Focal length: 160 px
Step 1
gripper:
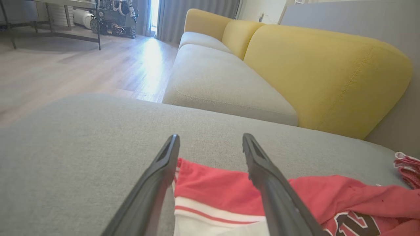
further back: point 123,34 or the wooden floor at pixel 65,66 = point 123,34
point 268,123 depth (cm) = 44.5
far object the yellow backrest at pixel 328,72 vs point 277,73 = point 277,73
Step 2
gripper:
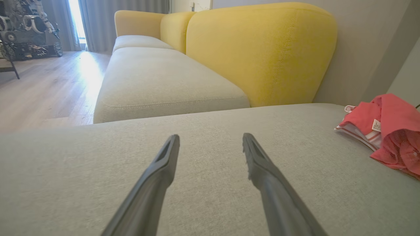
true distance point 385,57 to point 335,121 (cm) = 39.8
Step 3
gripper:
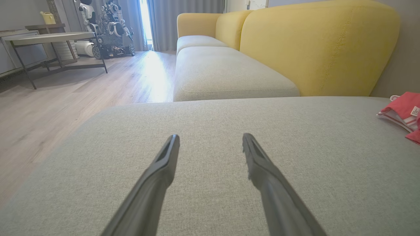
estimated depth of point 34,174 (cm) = 25.7
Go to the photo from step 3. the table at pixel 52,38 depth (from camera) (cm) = 140.9
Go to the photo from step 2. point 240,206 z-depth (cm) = 18.1
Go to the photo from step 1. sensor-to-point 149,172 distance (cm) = 7.4
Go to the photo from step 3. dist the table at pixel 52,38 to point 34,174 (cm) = 186.8
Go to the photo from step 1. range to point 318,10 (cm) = 109.8
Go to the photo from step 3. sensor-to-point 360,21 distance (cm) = 53.8
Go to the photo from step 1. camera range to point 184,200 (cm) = 16.0
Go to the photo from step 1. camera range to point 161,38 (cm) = 327.3
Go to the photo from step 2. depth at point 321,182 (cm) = 22.1
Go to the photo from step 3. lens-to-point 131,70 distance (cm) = 209.2
